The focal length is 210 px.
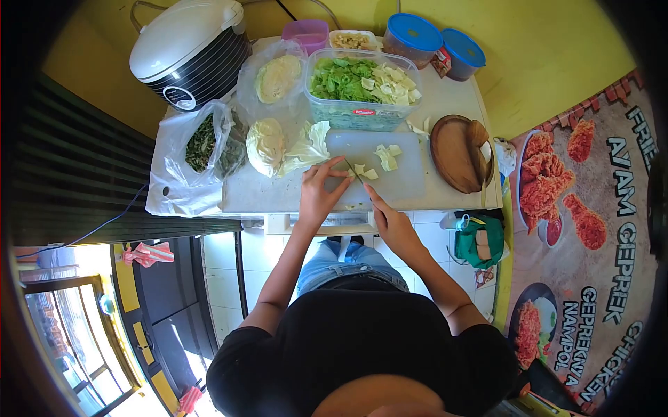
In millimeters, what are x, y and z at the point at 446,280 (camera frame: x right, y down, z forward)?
(209, 146, 359)

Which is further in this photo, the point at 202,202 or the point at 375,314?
the point at 202,202

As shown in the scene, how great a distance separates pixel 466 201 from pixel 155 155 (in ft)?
2.623

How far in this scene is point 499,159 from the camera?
45.52 inches

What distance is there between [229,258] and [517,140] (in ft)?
7.261

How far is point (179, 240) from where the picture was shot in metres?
1.183

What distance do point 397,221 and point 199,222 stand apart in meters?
0.863

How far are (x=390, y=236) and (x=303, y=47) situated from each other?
0.465m

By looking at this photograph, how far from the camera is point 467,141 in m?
0.435

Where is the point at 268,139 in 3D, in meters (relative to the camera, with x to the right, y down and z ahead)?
(-0.129, -0.123, 0.369)

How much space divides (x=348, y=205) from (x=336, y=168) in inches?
3.13

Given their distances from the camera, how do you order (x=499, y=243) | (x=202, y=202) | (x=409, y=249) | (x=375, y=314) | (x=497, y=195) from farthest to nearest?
(x=499, y=243), (x=497, y=195), (x=202, y=202), (x=409, y=249), (x=375, y=314)

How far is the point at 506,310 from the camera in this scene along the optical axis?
114.6 cm

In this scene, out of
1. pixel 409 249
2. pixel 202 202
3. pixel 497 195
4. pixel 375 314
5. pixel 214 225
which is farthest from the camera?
pixel 214 225

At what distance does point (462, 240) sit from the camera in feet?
4.122

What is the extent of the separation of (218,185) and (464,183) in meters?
0.551

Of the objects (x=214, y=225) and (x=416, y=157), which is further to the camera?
(x=214, y=225)

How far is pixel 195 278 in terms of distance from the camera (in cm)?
110.8

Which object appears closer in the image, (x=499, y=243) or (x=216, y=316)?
(x=499, y=243)

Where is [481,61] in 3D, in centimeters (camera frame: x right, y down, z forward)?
(40.1, -40.2, 39.3)

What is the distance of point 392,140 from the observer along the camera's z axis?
0.438m

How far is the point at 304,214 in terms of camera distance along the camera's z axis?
0.390 metres

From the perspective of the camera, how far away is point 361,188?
43.4cm
